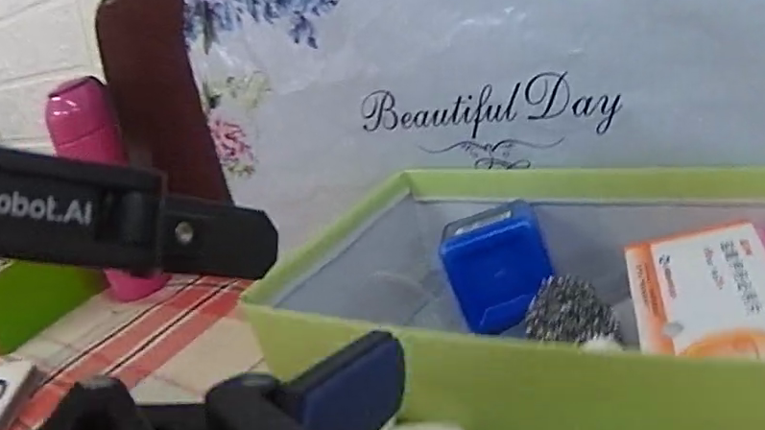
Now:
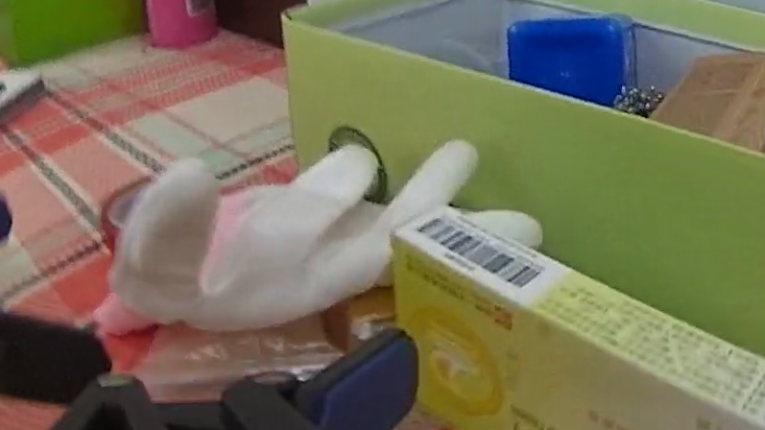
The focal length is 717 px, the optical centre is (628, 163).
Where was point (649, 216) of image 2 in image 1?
[581, 413]
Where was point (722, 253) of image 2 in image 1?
[645, 428]
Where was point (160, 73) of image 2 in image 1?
[137, 335]
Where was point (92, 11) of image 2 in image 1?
[54, 283]
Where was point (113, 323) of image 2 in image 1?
out of view
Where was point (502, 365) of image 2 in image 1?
out of view
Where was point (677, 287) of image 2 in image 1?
out of view
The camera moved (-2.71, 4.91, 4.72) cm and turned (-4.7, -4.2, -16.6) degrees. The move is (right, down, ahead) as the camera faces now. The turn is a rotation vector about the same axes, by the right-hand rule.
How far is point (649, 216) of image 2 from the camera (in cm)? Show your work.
In image 1: (581, 413)
Lens distortion: too large to triangulate
Depth by eye ≈ 21.1 cm
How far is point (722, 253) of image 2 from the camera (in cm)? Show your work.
In image 1: (645, 428)
Lens distortion: too large to triangulate
Depth by eye ≈ 20.4 cm
